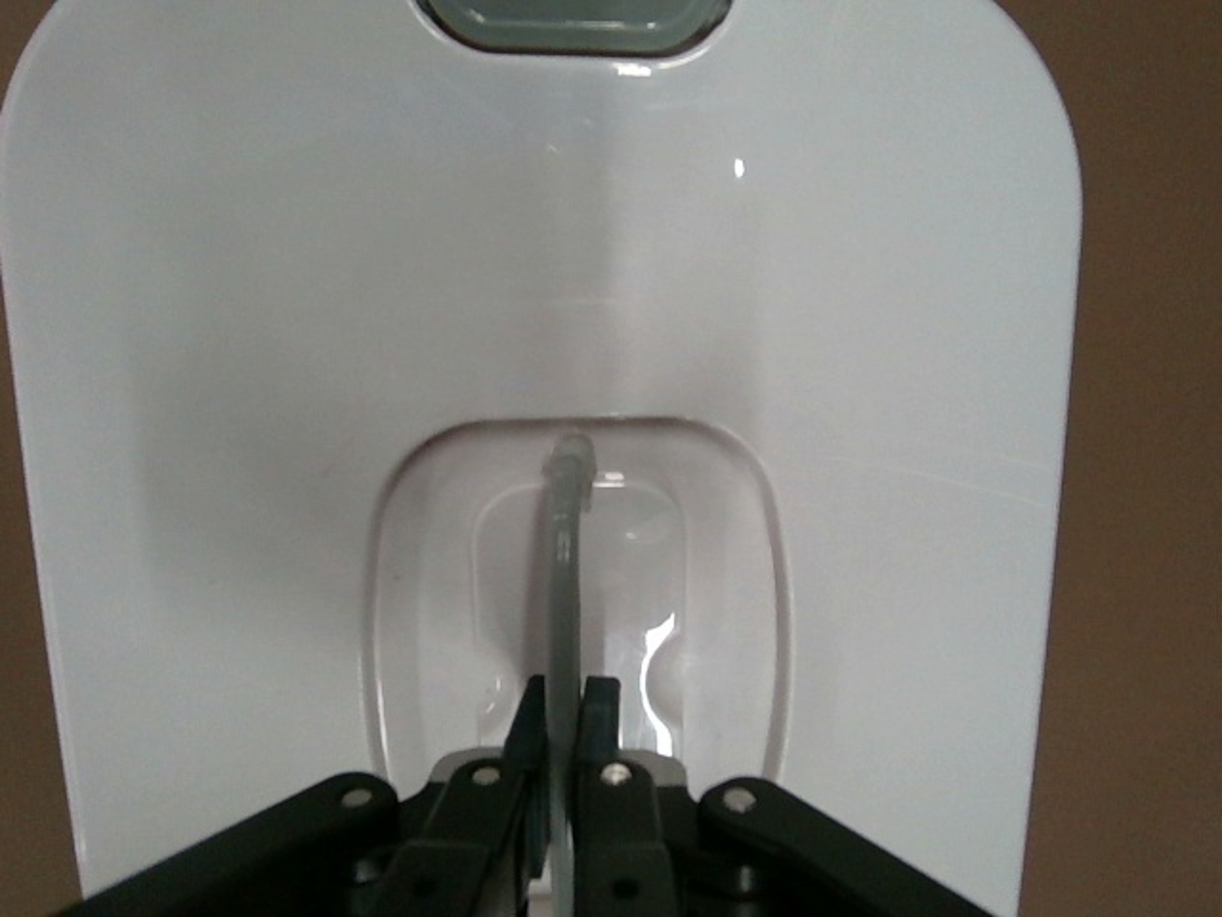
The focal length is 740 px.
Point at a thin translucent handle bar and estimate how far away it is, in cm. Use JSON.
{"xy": [569, 469], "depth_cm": 16.6}
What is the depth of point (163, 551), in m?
0.168
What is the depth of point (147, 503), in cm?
16.5
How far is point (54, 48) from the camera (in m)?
0.153
